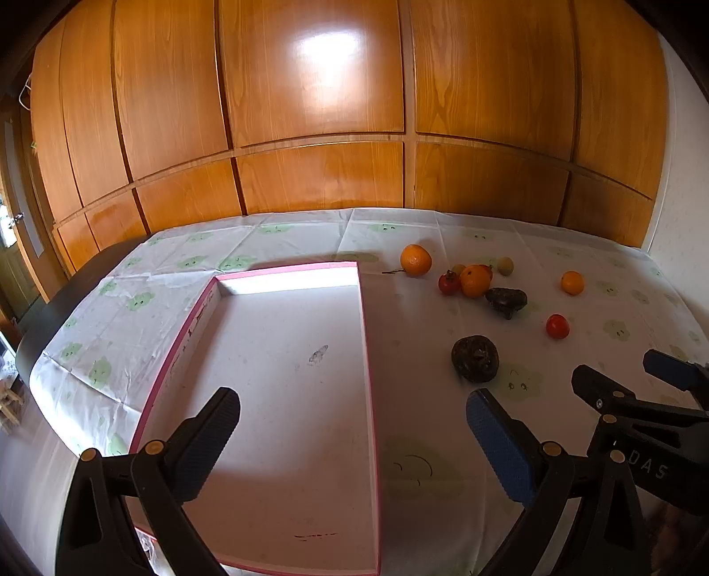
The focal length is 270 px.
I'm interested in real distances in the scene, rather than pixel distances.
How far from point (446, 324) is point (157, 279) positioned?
0.46 metres

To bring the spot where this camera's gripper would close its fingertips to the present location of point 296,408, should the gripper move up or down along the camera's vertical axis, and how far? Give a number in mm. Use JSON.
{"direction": "down", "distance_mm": 45}

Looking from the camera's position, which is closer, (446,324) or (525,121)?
(446,324)

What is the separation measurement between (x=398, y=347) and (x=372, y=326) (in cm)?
3.8

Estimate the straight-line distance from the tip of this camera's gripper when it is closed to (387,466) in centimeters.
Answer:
8.7

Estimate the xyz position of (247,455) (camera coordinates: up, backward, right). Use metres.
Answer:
(-0.110, -0.173, -0.079)

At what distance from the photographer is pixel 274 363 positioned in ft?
0.79

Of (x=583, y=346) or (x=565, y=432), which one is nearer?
(x=565, y=432)

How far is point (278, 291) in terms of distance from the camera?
32.5 centimetres

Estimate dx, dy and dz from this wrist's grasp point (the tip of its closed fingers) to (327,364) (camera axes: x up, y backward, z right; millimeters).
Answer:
(-14, -108, -22)

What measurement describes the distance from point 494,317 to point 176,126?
2.470 ft

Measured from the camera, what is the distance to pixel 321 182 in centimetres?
52.6

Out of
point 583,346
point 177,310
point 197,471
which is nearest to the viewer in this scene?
point 197,471

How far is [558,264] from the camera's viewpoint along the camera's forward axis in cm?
36.8

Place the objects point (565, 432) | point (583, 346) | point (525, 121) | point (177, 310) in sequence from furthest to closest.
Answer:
point (525, 121) → point (177, 310) → point (583, 346) → point (565, 432)

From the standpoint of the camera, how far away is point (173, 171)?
518mm

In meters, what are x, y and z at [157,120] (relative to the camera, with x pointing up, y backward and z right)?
(0.470, -0.420, -0.486)

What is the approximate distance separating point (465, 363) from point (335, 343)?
0.396 ft

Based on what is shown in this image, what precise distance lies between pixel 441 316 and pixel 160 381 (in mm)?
290

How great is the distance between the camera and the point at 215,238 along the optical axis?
0.48 meters

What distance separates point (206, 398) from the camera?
8.31 inches

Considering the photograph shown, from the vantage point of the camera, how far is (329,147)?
0.48 meters

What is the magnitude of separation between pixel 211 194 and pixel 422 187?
494 mm

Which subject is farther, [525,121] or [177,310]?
[525,121]

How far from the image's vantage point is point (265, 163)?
506mm

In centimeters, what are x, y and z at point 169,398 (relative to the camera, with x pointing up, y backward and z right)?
(-8.3, -20.2, -17.0)

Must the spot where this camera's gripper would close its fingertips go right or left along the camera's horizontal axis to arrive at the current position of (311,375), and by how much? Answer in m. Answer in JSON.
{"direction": "left", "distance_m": 0.035}
